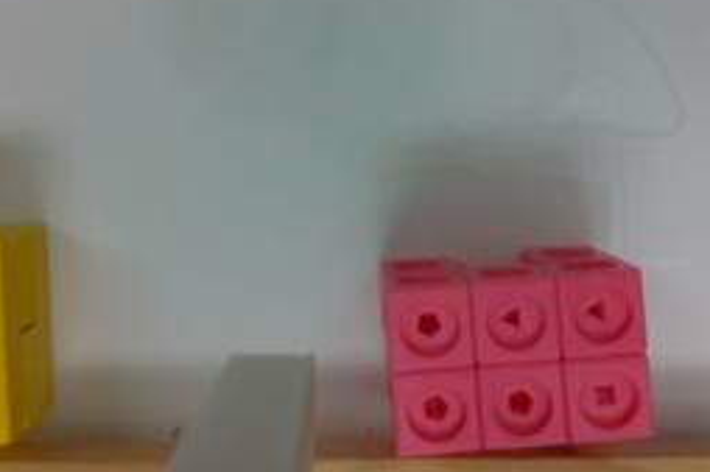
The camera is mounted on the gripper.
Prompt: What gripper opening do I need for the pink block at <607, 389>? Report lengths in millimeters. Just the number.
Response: 18

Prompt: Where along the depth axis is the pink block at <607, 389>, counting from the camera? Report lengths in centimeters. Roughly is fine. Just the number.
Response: 20

